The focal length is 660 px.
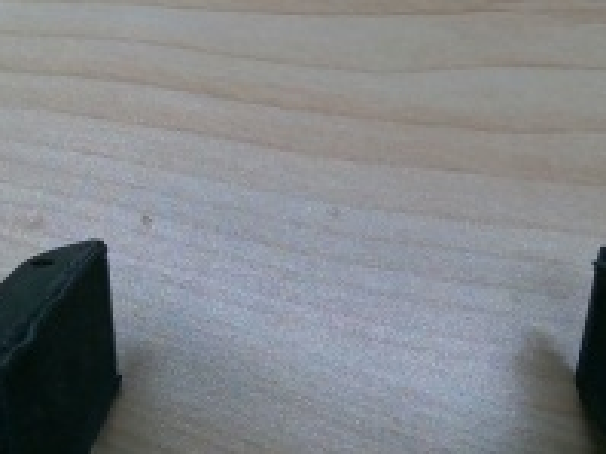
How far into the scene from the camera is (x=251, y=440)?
3.90 inches

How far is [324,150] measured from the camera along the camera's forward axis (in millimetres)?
127

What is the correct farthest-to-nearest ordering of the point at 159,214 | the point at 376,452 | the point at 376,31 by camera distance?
the point at 376,31, the point at 159,214, the point at 376,452

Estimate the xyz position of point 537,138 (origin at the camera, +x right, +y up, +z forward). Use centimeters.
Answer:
(4.5, 1.7, 12.9)

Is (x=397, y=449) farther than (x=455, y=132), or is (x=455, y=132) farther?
(x=455, y=132)

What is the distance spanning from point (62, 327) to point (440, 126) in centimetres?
8.4

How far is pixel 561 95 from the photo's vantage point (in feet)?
0.442

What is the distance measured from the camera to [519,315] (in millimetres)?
110

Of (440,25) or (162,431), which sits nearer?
(162,431)

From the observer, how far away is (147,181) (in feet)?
0.403

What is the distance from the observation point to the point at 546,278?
11.4 cm

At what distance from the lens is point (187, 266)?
0.114 meters

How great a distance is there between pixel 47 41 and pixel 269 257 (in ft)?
0.230

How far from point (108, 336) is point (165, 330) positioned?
0.021 metres

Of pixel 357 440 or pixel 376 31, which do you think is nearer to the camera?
pixel 357 440

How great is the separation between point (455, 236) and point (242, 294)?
0.128 feet

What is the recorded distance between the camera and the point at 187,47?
140 mm

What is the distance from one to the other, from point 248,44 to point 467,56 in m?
0.046

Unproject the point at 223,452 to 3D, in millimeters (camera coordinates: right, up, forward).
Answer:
(-12, -34, 98)

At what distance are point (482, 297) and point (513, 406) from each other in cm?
1.9

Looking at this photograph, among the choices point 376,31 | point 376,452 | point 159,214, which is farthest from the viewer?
point 376,31

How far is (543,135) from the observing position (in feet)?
0.425

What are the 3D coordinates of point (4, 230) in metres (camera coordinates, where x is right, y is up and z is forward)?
(-0.053, -0.001, 0.117)
